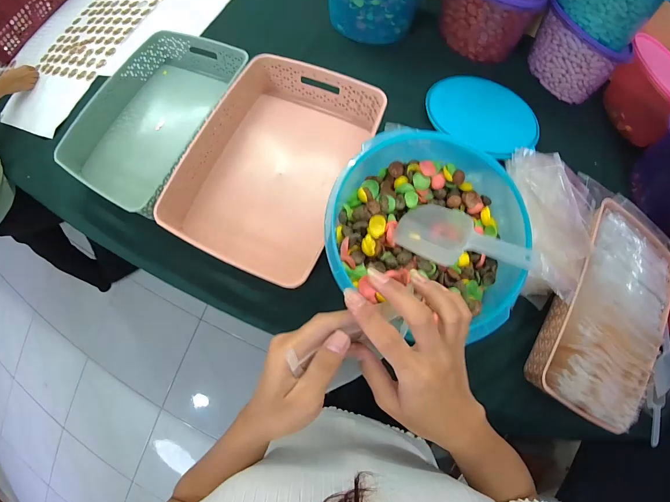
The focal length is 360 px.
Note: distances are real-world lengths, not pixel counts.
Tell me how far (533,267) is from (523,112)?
29.0 centimetres

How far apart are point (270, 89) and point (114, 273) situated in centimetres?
103.6

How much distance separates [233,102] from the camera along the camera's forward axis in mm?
496

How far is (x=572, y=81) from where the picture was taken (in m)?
0.526

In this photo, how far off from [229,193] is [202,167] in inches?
2.25

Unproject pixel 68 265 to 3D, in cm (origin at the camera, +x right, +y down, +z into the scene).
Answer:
(-95.2, 7.6, 101.5)

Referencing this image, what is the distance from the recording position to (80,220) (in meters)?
0.501

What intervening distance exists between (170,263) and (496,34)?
2.266ft

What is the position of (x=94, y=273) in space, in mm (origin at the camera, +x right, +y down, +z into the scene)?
(-905, 109, 1122)

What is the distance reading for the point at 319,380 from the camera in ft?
0.723

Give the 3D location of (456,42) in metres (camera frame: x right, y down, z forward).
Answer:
(0.249, -0.403, 0.582)

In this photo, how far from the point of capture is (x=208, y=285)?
1.621ft

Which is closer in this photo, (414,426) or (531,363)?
(414,426)

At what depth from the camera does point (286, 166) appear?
52.6cm

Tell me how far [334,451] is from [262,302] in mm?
252

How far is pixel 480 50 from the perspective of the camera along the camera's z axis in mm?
563

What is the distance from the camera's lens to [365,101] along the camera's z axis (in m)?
0.512

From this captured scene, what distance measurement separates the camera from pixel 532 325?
47.9 cm

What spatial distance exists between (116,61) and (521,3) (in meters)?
0.839
